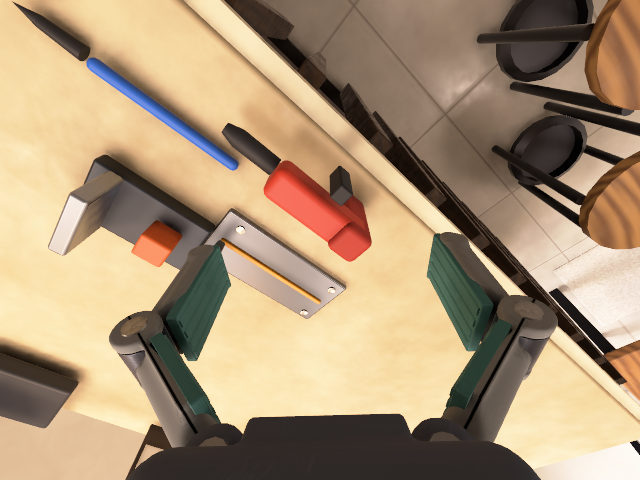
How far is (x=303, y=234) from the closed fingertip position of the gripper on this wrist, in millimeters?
396

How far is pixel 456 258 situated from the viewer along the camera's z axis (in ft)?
0.363

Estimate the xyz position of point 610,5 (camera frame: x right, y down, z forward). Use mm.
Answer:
(659, -532, 649)

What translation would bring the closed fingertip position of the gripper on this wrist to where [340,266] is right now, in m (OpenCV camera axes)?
(0.038, 0.044, 0.435)

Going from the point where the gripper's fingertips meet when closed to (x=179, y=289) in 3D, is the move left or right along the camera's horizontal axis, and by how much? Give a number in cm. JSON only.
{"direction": "left", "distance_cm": 5.5}

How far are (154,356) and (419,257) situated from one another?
1.741 feet

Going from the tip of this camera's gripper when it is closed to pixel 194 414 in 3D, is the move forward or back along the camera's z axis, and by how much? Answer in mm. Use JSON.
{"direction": "back", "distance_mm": 64}

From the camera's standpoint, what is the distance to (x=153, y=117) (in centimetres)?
42.1

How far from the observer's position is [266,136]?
43.3cm

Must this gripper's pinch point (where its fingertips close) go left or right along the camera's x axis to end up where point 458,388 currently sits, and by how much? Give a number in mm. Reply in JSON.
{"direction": "right", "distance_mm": 31}

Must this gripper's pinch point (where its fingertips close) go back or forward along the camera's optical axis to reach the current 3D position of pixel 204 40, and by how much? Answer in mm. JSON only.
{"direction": "forward", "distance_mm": 231}

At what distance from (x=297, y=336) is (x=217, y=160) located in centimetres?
45.2

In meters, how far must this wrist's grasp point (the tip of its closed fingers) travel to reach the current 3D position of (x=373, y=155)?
0.361

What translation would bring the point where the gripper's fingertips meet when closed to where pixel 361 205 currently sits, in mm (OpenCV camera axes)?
(67, -67, 343)

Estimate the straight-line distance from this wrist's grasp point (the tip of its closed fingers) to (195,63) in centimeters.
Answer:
38.6

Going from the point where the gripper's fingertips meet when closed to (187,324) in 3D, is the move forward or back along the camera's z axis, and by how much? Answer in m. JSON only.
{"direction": "back", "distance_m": 0.034}

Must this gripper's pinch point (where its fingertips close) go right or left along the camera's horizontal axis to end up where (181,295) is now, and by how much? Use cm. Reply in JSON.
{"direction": "left", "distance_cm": 5.3}

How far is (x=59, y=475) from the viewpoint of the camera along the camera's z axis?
2.131m

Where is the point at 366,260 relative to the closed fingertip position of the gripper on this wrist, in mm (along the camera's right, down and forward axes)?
(88, 31, 426)

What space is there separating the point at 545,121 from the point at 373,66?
783 millimetres
